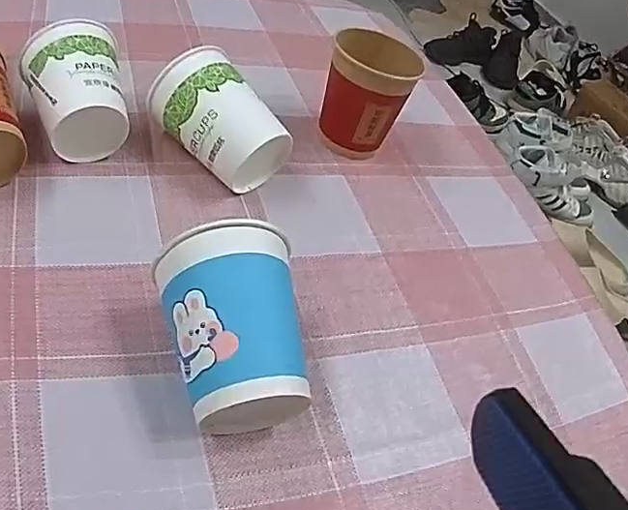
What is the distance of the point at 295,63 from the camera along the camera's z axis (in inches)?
21.98

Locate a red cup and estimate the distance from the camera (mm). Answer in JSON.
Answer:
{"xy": [371, 105], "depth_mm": 431}

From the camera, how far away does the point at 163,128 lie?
400 millimetres

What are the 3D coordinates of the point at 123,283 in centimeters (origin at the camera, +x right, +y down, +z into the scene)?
(-10.8, 1.7, 32.7)

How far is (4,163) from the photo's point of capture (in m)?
0.330

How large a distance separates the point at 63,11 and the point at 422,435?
0.497 meters

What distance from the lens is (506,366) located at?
1.222ft

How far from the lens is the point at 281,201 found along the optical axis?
0.412 m

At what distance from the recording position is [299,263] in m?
0.379

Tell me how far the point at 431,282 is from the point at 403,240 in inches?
1.56

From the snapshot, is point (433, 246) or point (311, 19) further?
point (311, 19)

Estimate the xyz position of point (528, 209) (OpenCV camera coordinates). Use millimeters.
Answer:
(192, -38, 504)

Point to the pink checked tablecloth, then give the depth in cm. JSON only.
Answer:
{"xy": [66, 481], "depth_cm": 24.1}

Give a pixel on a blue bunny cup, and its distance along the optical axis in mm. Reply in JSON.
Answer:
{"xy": [235, 331], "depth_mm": 258}

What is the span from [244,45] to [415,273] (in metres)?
0.296

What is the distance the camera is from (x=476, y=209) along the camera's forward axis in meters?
0.479

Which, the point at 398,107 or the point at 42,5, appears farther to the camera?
the point at 42,5

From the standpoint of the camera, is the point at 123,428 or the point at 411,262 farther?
the point at 411,262

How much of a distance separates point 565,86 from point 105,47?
1.824 meters

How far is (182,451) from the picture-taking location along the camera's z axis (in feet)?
0.892
